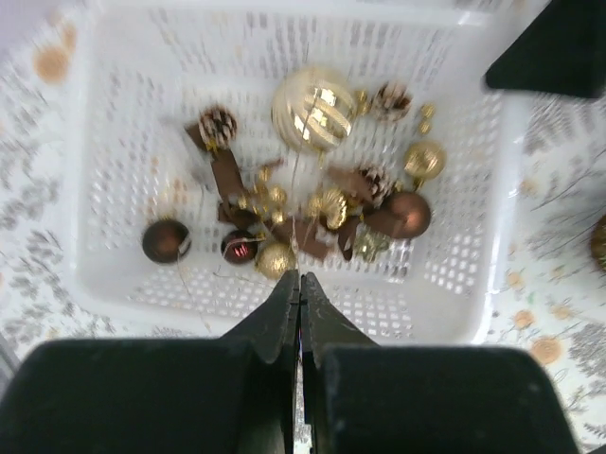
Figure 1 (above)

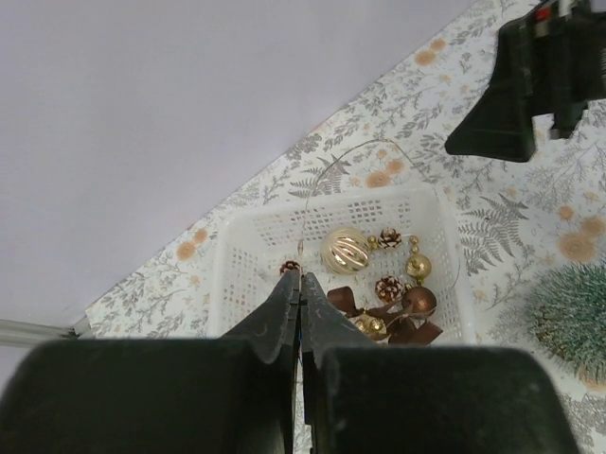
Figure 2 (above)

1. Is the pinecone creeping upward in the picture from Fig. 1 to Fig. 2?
no
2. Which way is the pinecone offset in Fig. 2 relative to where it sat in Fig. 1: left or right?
right
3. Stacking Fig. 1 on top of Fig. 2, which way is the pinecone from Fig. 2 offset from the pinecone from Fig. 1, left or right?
right
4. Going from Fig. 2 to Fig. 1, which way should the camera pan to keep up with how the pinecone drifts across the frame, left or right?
left
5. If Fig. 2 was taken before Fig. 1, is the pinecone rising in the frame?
yes
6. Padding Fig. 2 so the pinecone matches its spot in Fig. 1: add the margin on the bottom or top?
bottom
